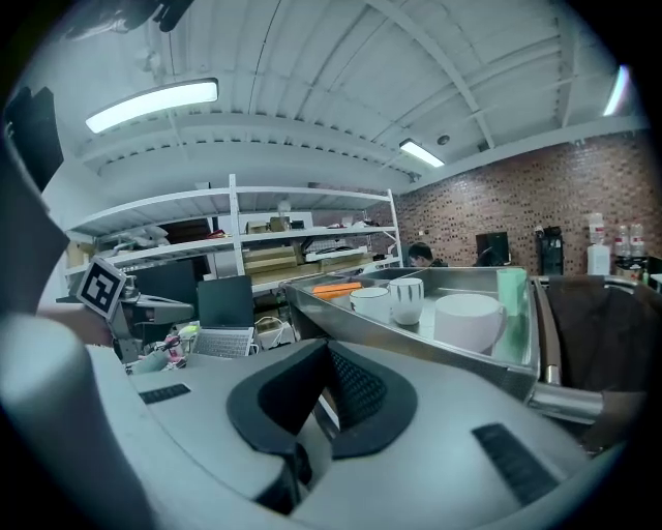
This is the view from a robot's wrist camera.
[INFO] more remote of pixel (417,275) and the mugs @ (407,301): pixel (417,275)
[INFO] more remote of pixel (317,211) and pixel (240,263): pixel (317,211)
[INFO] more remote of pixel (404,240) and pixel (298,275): pixel (404,240)
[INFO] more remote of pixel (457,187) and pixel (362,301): pixel (457,187)
